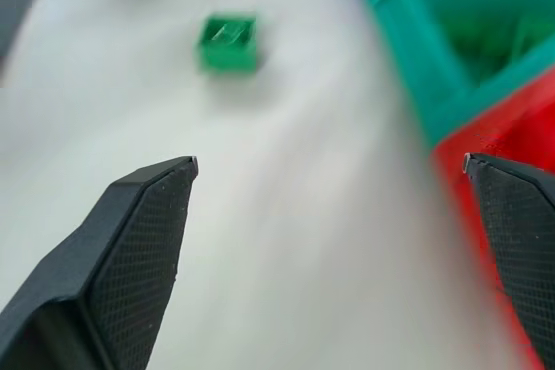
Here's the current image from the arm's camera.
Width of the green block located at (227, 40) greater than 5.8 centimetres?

no

